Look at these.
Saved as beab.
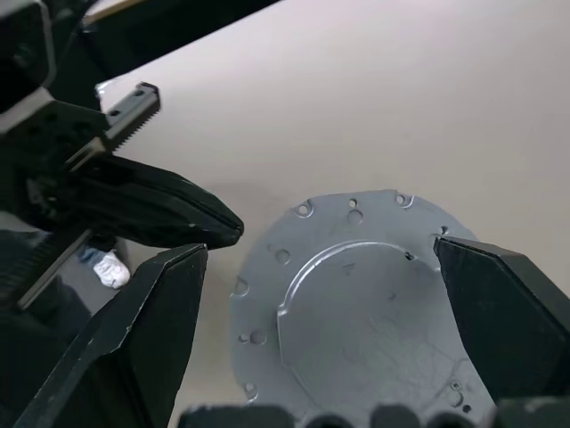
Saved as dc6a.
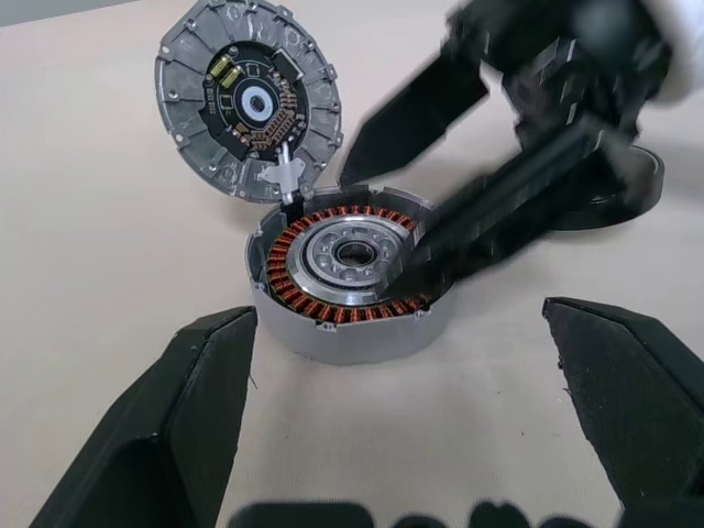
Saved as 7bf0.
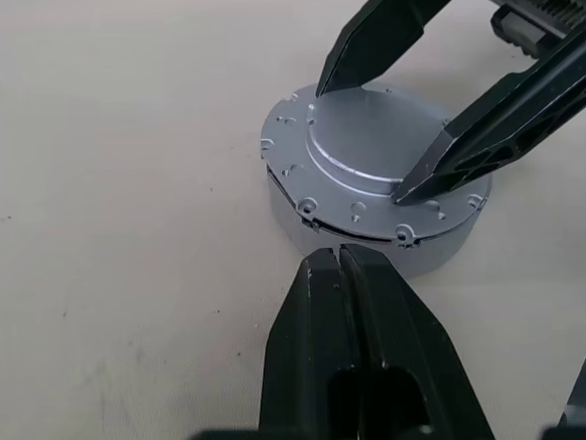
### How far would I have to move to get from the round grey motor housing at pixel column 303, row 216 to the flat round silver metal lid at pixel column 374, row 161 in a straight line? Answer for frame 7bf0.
32 millimetres

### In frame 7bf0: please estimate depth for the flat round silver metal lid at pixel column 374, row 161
137 millimetres

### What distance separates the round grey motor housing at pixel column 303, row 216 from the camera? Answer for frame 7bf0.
128 millimetres

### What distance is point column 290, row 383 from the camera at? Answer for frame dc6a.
146 millimetres

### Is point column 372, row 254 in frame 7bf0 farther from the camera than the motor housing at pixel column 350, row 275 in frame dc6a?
no

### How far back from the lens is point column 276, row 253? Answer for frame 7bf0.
150 millimetres

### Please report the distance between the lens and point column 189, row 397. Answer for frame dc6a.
67 millimetres

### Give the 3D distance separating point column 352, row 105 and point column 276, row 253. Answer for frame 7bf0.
66 millimetres

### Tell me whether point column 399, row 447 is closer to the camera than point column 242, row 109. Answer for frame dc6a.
yes

